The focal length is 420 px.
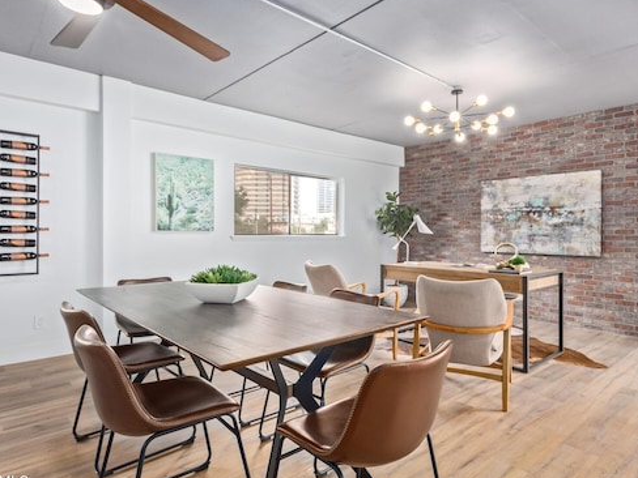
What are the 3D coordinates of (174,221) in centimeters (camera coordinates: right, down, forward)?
(-153, -19, 461)

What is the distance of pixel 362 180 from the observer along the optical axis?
21.2ft

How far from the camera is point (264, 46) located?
10.5ft

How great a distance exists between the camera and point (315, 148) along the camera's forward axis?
5.73m

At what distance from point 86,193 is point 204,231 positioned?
46.6 inches

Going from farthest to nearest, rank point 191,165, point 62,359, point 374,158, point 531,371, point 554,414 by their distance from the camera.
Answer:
point 374,158
point 191,165
point 62,359
point 531,371
point 554,414

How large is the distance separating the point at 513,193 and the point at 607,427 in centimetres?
354

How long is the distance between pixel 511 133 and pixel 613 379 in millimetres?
3402

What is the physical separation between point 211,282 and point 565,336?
13.1 ft

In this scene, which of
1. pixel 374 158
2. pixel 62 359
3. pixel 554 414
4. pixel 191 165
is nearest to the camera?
pixel 554 414

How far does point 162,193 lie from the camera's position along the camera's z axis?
4.54m

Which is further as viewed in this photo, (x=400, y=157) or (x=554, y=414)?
(x=400, y=157)

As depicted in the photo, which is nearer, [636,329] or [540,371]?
[540,371]

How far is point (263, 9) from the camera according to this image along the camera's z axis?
2.65 metres

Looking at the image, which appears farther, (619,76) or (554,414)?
(619,76)

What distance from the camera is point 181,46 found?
3309 mm

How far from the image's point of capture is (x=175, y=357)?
7.99ft

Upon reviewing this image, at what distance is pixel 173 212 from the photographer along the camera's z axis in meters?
4.61

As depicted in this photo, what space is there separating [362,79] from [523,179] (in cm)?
277

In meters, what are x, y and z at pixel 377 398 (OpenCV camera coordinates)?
(0.17, 0.47, 1.22)

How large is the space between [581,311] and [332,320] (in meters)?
4.28

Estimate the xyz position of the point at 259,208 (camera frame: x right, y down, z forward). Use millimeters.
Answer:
(-742, -396, 5400)

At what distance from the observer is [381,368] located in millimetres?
1208
